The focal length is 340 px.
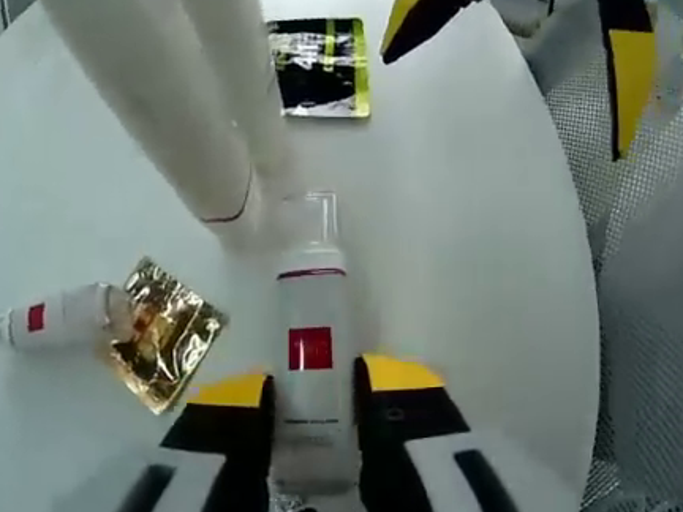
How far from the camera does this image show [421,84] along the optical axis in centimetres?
20.9

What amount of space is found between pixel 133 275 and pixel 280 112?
0.123m

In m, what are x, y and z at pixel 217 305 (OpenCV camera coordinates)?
(-0.060, 0.026, 0.156)

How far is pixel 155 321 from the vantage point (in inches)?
5.91

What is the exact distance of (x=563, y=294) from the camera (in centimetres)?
15.5

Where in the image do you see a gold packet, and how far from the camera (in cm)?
[166,332], 14.8 cm

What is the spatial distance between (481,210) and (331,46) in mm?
167

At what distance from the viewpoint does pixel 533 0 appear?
90.8 centimetres

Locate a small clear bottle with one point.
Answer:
(307, 361)

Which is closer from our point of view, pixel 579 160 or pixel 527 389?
pixel 527 389

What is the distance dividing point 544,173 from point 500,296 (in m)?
0.092

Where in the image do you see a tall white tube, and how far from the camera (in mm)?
[119, 21], 45 mm

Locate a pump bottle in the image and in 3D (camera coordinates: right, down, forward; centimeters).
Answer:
(230, 37), at (-4.0, -8.0, 9.8)

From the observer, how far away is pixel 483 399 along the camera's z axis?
13.9cm

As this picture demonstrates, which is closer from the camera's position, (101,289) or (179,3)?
(179,3)

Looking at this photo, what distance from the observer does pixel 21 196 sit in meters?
0.180

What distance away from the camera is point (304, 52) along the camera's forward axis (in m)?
0.216

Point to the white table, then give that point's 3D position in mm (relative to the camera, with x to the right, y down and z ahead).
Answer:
(475,195), at (77, -32, 177)

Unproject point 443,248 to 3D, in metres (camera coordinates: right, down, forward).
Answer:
(0.052, -0.003, 0.166)

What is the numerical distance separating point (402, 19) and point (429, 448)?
18.9 centimetres

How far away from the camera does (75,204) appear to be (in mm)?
177

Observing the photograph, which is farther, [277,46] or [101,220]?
[277,46]
